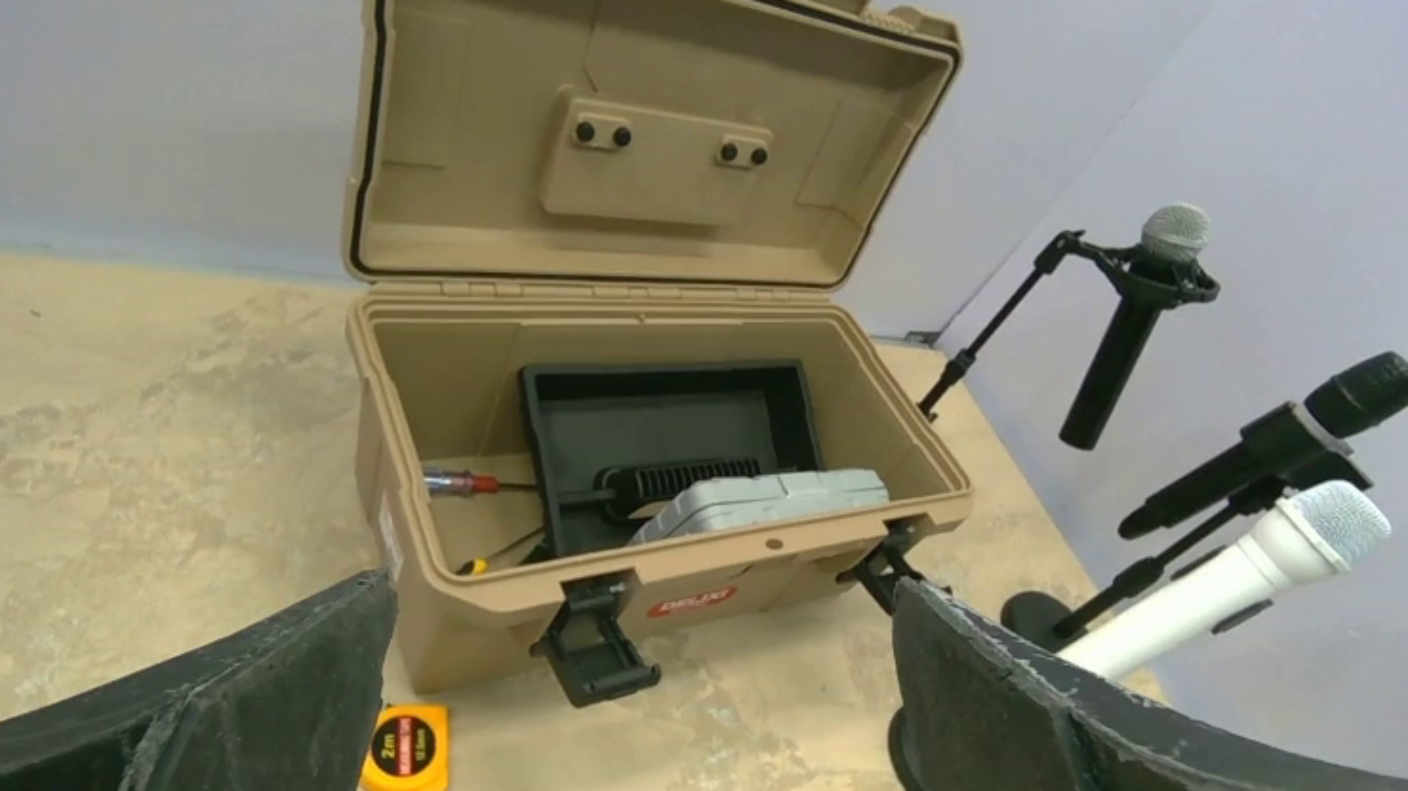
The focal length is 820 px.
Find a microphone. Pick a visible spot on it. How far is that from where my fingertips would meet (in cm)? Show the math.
Where the fingertips would meet: at (644, 589), depth ≈ 14.8 cm
Microphone: at (1161, 275), depth ≈ 69.0 cm
Ahead = object depth − fingertip depth = 69.0 − 14.8 = 54.2 cm
Right of the fingertips ≈ 40.9 cm
Down from the fingertips ≈ -17.7 cm
Straight-line distance = √(ahead² + right² + down²) = √(54.2² + 40.9² + (-17.7)²) = 70.2 cm
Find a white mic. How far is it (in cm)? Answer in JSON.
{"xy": [1325, 525], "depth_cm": 43.9}
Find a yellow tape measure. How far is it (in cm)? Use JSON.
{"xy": [404, 763], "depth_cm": 50.7}
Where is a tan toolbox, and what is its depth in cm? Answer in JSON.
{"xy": [555, 243], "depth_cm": 61.7}
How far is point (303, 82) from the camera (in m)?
0.647
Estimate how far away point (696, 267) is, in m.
0.687
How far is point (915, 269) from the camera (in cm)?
105.7
